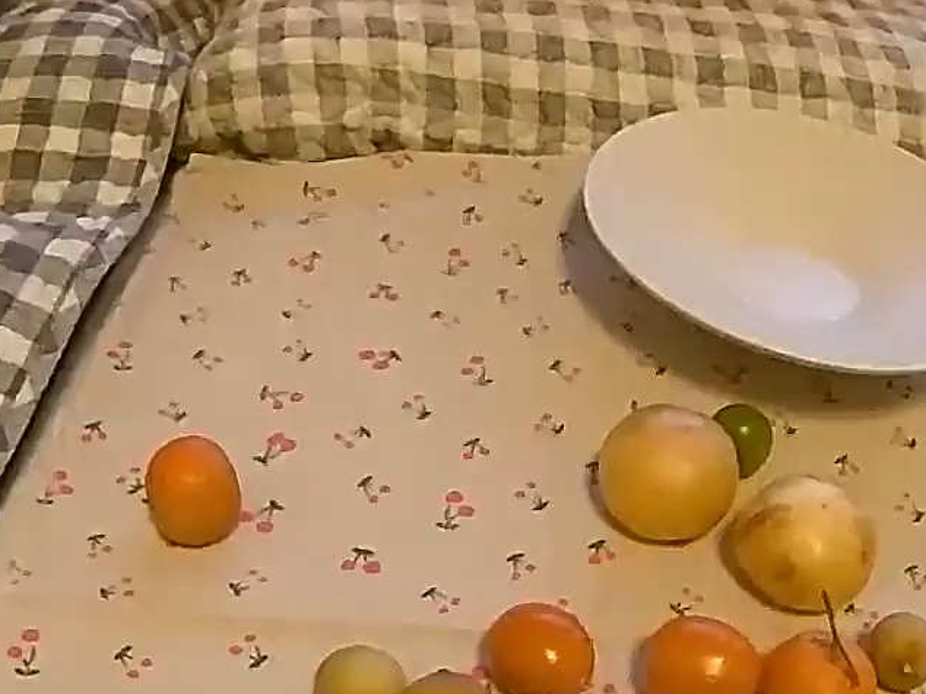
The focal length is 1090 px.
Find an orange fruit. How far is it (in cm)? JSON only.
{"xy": [186, 479], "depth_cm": 37.9}
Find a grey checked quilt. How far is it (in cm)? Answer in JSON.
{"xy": [348, 44], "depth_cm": 55.8}
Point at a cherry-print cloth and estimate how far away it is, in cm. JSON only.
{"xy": [414, 348], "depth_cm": 47.2}
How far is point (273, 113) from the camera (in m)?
0.56
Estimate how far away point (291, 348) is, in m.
0.47
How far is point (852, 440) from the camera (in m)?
0.43
